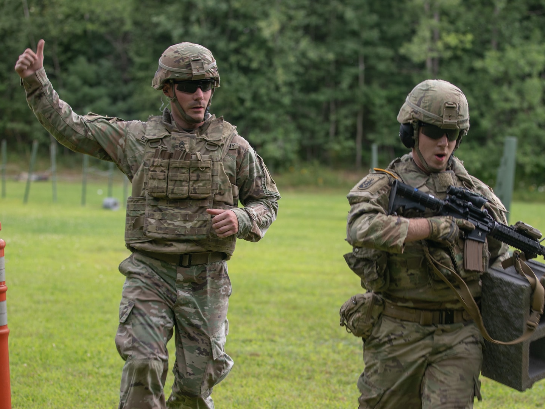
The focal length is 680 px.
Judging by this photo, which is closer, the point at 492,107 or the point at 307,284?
the point at 307,284

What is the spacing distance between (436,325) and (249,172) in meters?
1.57

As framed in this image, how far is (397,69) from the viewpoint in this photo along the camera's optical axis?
37.7 meters

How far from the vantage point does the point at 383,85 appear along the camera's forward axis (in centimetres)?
3852

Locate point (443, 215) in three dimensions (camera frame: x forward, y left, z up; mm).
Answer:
(3852, -981, -64)

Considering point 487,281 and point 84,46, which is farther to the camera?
point 84,46

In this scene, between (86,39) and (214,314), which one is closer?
(214,314)

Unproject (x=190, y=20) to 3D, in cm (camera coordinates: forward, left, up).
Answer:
(3682, 438, 991)

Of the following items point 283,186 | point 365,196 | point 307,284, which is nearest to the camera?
point 365,196

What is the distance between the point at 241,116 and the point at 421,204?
34.3m

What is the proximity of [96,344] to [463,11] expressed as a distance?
32676 millimetres

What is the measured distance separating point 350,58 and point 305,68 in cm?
261

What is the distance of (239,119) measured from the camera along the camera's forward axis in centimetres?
3776

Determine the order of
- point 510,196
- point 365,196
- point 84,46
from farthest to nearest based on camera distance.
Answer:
point 84,46, point 510,196, point 365,196

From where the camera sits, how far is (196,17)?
1439 inches

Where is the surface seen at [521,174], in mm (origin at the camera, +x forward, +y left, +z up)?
(34178, -12737, 1519)

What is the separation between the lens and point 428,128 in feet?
13.0

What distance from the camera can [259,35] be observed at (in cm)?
3620

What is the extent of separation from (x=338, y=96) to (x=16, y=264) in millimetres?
28179

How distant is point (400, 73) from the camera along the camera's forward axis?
38133mm

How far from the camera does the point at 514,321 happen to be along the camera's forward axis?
368cm

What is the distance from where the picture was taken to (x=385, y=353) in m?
3.93

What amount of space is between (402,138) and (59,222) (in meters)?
15.1
